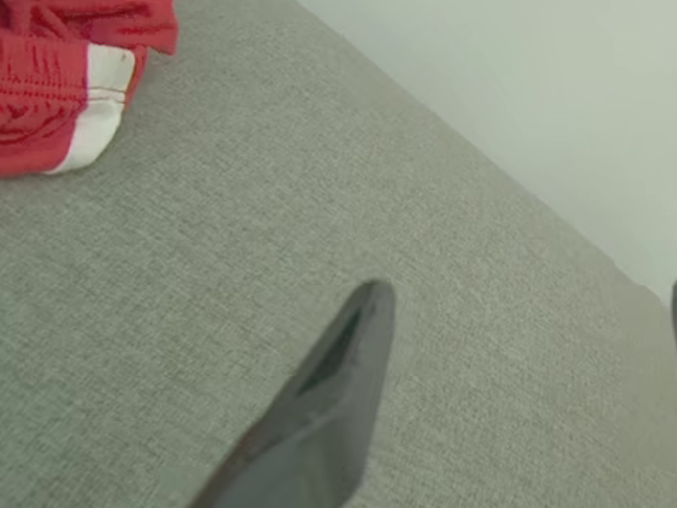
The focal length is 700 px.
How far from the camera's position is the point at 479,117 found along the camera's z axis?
1.970 feet

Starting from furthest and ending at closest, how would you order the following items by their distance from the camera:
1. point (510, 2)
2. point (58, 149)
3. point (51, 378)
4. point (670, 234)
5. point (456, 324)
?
point (670, 234)
point (510, 2)
point (456, 324)
point (58, 149)
point (51, 378)

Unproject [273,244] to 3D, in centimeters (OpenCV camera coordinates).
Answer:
(-2.3, -0.3, 27.2)

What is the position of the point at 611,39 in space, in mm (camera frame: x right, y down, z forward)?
(221, -181, 537)

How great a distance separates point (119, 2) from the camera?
266mm

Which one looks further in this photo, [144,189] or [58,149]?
[144,189]

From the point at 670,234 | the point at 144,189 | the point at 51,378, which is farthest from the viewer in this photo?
the point at 670,234

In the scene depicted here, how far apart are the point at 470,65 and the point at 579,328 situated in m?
0.307

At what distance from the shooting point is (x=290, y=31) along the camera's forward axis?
16.14 inches

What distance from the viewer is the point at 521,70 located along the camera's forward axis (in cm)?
57.1

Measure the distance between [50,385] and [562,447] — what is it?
0.617 ft

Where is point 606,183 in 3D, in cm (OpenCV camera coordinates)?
(24.1, -6.6, 59.2)

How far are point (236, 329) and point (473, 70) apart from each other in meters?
0.419

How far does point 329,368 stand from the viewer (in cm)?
9.2

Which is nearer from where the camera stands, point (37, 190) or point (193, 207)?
point (37, 190)

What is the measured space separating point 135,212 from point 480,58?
40.6 cm

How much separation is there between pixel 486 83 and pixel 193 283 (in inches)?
16.33

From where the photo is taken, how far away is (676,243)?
23.54 inches

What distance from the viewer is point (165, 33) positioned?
28.0cm

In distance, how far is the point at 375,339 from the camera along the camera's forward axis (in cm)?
9.8

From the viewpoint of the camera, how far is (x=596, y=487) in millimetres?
268

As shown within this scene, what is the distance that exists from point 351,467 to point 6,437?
128mm

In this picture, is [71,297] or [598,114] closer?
[71,297]
